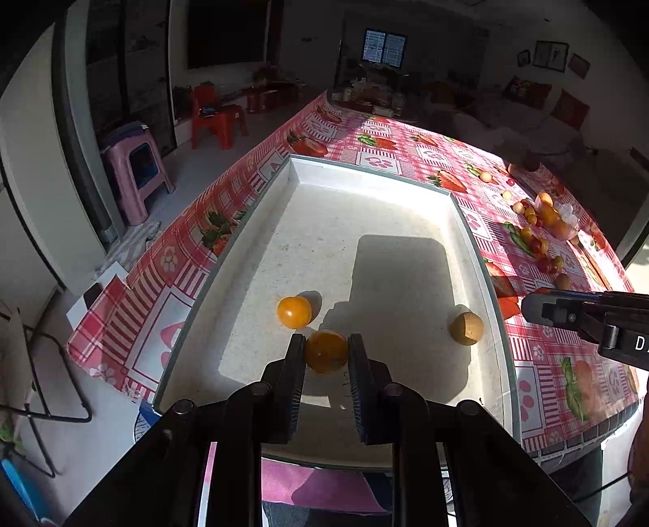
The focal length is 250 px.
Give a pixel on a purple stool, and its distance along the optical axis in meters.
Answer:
(135, 170), 0.909 meters

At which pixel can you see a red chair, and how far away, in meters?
[214,121], 1.485 meters

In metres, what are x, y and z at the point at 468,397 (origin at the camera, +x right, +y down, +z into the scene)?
(0.101, 0.086, 0.142)

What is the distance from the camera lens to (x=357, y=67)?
3047 millimetres

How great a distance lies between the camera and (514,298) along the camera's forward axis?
213 millimetres

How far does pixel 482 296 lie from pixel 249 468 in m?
0.200

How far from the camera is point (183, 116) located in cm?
145.1

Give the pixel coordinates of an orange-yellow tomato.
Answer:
(326, 350)

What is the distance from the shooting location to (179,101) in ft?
4.359

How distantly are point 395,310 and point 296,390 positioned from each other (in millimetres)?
121

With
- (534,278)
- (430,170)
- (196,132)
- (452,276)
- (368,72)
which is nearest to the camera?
(452,276)

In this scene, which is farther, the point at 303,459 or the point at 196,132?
the point at 196,132

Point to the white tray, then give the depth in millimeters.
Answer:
(365,175), 274 millimeters

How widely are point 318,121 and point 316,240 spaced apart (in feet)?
1.280

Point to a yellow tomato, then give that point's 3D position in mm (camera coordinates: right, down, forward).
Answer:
(293,311), at (-20, 21, 151)

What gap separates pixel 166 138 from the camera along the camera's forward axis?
54.36 inches

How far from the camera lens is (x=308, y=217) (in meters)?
0.244

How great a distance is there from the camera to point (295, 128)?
367 millimetres

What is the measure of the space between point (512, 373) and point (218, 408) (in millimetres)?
172

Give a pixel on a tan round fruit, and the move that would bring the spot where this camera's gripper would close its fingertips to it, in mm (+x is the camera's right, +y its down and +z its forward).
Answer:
[466,328], offset (99, 2, 25)

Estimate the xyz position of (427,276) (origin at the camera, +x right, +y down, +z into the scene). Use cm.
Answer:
(9.1, 0.0, 21.3)

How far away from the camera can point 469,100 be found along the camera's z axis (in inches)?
92.05

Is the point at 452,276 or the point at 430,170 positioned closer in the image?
the point at 452,276
